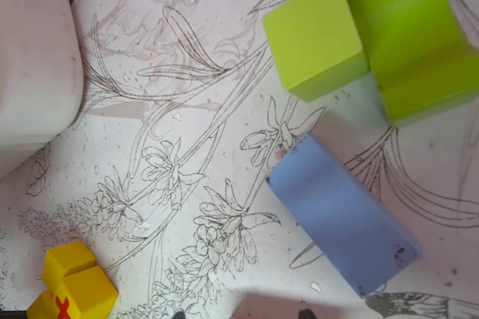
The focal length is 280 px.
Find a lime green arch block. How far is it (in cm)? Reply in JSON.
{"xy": [431, 71], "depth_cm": 8.4}
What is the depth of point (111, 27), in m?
0.197
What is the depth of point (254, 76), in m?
0.144
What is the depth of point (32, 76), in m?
0.170
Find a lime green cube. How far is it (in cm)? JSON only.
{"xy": [314, 42], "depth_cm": 9.8}
